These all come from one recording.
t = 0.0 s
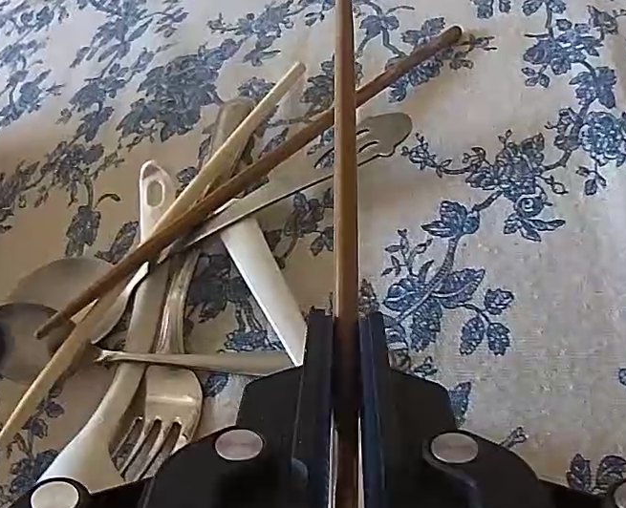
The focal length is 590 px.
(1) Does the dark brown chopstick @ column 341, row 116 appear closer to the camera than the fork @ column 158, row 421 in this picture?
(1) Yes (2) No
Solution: 1
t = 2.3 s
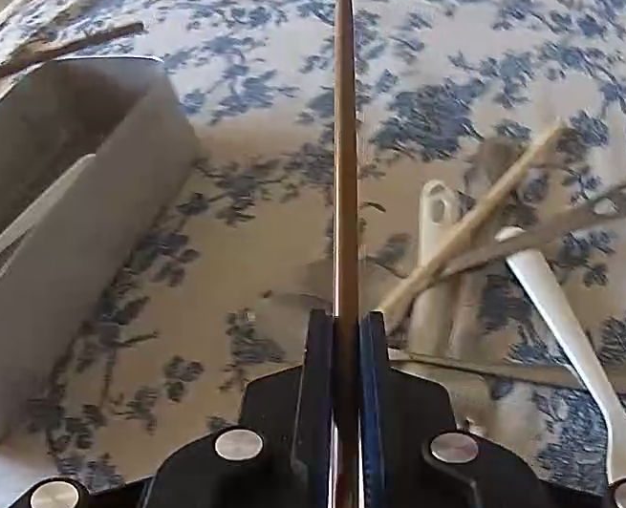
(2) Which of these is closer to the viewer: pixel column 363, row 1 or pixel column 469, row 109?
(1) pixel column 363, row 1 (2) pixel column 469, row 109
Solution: 2
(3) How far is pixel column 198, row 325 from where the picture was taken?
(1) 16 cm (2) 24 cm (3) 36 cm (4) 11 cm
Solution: 2
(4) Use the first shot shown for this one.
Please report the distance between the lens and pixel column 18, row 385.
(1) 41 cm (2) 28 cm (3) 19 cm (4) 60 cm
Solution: 3
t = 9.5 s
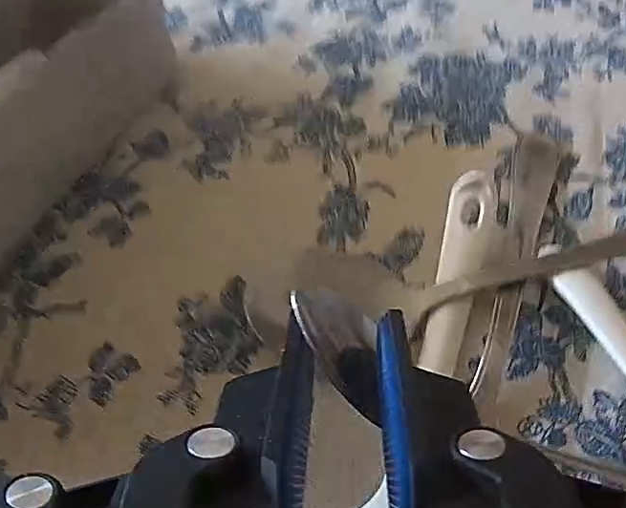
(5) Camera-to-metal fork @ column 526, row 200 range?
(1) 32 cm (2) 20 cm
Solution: 2
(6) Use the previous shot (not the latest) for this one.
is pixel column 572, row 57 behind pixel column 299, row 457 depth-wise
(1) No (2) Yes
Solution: 2
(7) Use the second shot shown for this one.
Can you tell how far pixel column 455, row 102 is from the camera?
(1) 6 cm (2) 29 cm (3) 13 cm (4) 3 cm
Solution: 2
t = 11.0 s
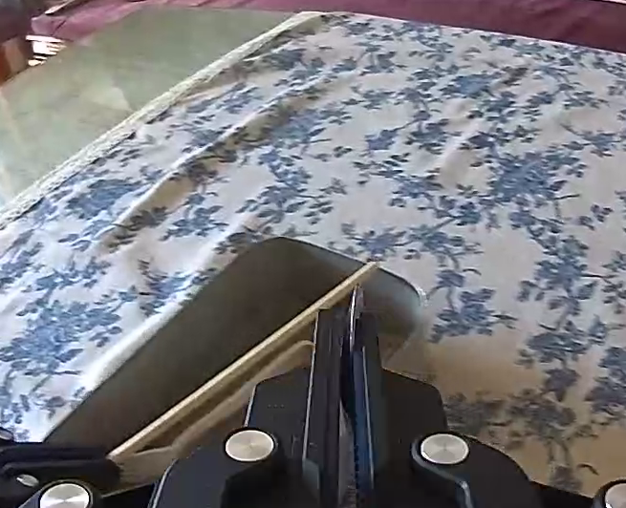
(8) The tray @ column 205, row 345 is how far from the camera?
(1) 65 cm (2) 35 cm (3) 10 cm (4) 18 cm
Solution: 2
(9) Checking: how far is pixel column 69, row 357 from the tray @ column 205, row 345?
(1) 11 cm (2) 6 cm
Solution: 1
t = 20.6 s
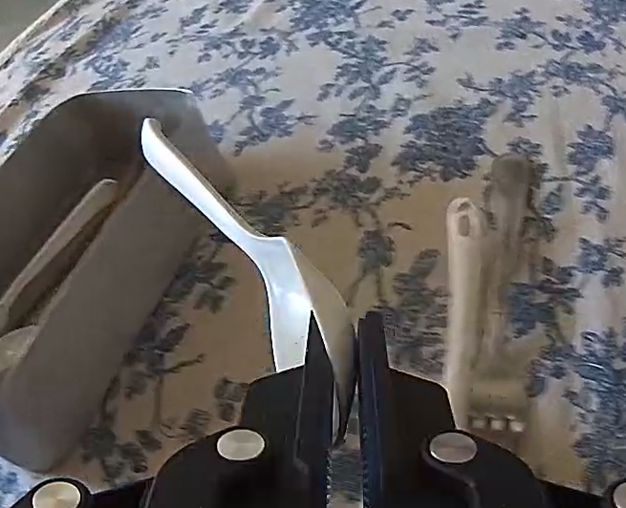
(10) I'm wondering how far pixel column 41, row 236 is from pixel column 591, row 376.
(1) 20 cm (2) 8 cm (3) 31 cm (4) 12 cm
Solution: 3
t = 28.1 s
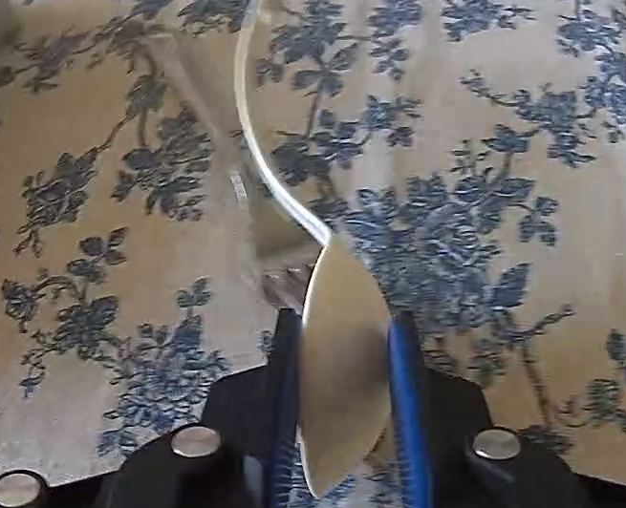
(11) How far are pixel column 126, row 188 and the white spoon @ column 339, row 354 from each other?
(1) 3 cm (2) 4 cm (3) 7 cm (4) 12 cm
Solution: 4
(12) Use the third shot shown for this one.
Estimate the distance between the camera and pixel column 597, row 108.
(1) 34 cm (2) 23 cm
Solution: 2
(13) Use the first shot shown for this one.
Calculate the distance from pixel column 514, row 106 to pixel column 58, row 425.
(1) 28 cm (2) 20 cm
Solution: 2
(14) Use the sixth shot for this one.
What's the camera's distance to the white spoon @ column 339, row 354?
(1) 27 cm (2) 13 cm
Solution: 2
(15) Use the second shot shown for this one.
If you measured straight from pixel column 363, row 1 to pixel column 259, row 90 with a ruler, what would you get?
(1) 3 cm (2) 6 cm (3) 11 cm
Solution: 3
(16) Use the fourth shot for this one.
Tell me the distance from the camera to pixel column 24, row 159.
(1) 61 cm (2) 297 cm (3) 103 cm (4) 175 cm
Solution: 1
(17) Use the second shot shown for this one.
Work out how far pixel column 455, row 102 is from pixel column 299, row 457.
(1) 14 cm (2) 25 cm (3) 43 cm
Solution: 2
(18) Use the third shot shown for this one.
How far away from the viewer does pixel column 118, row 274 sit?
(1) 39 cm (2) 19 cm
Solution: 2
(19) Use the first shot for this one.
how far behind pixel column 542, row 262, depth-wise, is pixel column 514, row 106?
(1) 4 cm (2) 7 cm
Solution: 1
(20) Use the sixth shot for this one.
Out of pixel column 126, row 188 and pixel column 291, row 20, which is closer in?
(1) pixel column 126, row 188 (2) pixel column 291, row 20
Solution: 1
